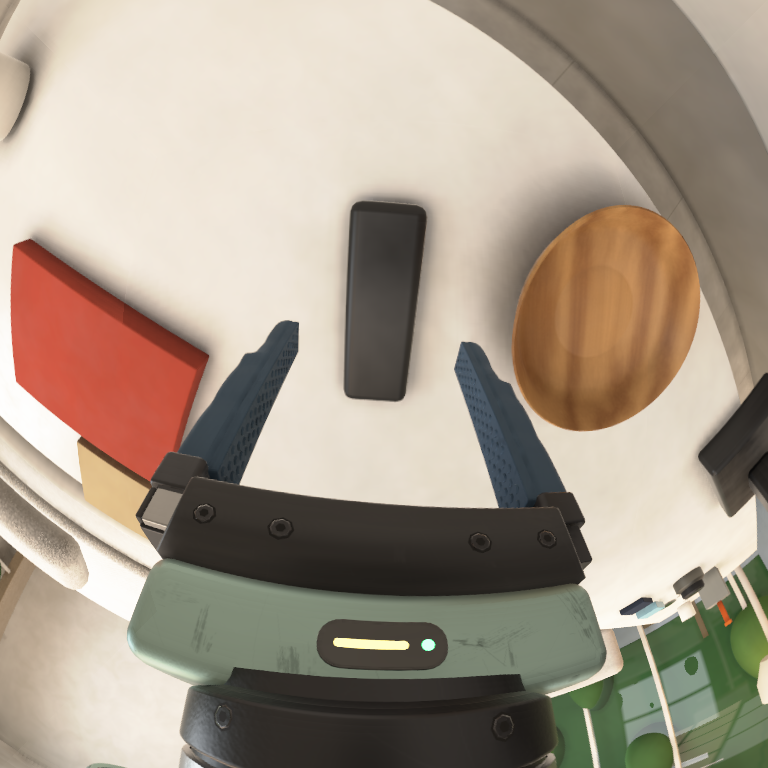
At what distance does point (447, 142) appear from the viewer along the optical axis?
177mm

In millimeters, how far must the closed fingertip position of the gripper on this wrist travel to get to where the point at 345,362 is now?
85

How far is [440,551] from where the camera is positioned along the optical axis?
5.5cm

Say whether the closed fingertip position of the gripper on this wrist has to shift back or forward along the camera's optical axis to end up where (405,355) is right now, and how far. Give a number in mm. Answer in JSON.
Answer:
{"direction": "forward", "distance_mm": 75}

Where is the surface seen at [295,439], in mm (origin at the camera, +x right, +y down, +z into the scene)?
(-83, 52, 304)

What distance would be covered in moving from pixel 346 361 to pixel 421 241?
0.101 metres

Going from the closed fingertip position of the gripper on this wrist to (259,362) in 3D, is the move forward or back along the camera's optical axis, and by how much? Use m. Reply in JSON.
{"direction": "back", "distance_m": 0.047}

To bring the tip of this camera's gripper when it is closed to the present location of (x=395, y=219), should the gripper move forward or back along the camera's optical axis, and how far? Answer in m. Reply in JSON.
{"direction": "forward", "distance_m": 0.024}

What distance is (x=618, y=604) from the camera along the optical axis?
0.672 m

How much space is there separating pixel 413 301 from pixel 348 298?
4.4 centimetres

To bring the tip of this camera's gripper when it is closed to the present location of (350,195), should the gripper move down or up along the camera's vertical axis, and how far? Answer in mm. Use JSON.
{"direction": "up", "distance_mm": 105}

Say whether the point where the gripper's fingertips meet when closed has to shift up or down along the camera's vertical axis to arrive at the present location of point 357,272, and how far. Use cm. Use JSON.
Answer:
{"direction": "up", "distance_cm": 5.3}

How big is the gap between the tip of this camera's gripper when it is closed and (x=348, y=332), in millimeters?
72

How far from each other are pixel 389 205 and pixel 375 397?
0.141 m

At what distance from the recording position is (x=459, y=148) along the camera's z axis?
17.9 cm

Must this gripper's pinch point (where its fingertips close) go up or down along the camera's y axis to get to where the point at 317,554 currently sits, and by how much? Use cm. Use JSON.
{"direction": "down", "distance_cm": 4.8}

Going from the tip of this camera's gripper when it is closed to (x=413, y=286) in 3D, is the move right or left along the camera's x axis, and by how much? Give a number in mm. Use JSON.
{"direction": "right", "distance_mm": 22}

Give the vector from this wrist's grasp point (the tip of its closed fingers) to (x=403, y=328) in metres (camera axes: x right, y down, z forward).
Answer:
(0.016, -0.019, 0.063)

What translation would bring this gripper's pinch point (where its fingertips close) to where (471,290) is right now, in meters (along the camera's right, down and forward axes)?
(0.066, -0.048, 0.064)

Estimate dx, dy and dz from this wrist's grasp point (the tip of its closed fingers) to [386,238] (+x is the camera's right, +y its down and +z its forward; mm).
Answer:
(4, -72, 31)
